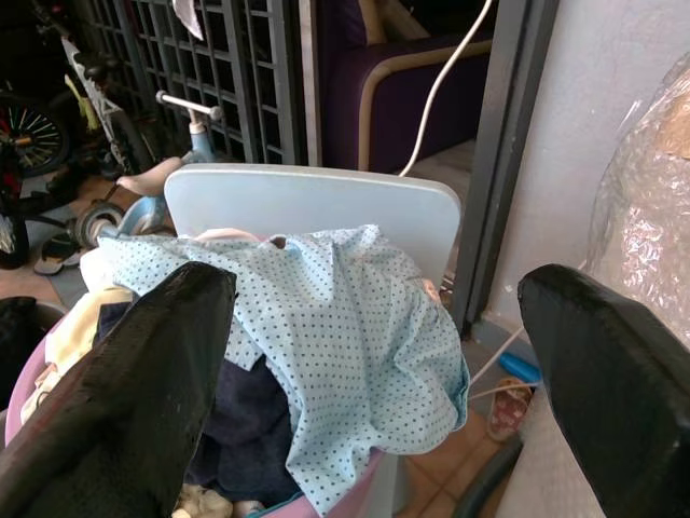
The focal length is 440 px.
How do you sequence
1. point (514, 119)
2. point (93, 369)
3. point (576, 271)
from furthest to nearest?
point (514, 119)
point (576, 271)
point (93, 369)

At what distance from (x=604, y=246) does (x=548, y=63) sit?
0.636m

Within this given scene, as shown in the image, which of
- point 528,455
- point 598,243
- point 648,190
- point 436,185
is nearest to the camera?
point 648,190

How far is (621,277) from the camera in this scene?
0.285m

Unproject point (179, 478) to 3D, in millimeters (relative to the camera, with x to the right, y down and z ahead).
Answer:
(-29, 39, 76)

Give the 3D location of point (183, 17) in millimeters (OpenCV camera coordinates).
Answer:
(-531, -769, 1420)

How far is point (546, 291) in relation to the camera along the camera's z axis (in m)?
0.093

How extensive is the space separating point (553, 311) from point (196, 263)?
7.6 cm

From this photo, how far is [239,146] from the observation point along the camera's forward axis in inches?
62.08

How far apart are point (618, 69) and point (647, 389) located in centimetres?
85.1

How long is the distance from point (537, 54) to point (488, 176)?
238mm

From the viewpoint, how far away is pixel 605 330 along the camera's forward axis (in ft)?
0.236

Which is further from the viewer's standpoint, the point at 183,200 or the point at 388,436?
the point at 183,200

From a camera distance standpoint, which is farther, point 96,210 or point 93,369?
point 96,210

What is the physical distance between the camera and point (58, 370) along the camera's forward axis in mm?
359

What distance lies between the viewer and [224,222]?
0.584 meters

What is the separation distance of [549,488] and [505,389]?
0.652m

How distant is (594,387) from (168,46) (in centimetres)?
189.4

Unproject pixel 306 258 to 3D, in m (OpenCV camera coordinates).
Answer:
(-0.032, 0.004, 0.351)

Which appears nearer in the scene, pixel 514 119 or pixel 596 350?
pixel 596 350

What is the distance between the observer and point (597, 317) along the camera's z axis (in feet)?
0.243

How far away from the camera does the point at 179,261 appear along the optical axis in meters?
0.329

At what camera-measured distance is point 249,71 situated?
4.543 feet
